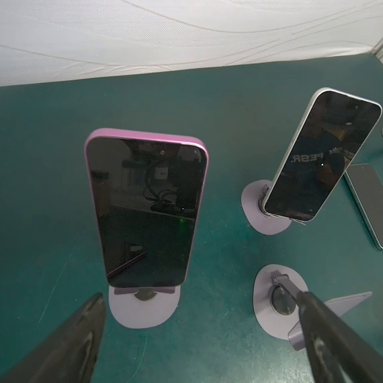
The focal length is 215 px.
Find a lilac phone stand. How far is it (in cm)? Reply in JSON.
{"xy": [143, 309], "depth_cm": 24.4}
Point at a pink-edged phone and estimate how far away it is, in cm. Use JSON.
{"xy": [146, 209], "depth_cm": 14.5}
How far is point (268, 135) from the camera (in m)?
0.398
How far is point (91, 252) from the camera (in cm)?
25.6
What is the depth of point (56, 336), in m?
0.069
